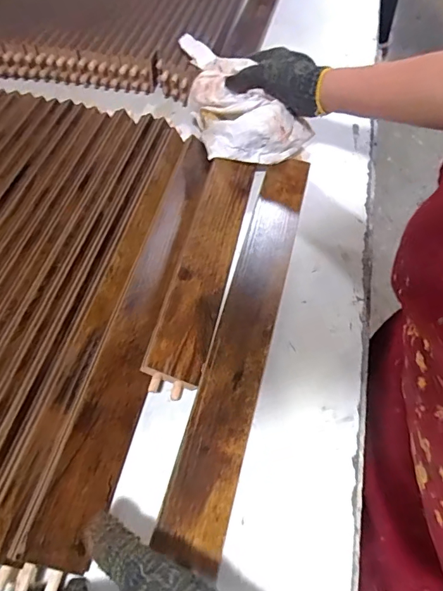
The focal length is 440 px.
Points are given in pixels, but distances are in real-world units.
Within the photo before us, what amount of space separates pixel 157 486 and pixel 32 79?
1.981 feet

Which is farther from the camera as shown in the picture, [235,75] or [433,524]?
[235,75]

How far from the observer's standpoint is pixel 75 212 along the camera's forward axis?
0.455m

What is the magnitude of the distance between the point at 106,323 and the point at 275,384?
0.548 feet

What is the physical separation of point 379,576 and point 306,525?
101 mm

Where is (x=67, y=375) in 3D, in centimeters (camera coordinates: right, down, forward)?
(-12.8, 6.5, 36.7)

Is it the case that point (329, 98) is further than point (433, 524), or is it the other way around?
point (329, 98)

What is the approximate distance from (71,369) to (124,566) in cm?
15.2

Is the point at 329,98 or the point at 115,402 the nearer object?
the point at 115,402

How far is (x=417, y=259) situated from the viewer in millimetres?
233

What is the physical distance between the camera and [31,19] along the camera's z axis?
887 mm

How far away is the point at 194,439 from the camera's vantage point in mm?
377

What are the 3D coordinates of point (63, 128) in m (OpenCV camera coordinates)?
(-0.191, -0.203, 0.523)

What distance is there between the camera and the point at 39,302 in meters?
0.399

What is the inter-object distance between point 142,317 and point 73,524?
0.573 ft

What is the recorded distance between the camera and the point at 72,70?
63.0 cm

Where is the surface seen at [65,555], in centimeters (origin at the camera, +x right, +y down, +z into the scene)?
(-11.2, 18.4, 32.2)

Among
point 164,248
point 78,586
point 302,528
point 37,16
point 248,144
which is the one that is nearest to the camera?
point 78,586

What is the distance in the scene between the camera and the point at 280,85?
49.6 cm

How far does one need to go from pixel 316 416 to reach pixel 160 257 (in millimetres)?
218

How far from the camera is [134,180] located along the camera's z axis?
1.603ft

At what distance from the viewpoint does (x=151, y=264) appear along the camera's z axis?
0.446 meters

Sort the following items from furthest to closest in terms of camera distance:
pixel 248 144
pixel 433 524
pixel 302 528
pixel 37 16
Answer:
pixel 37 16 > pixel 248 144 > pixel 302 528 > pixel 433 524
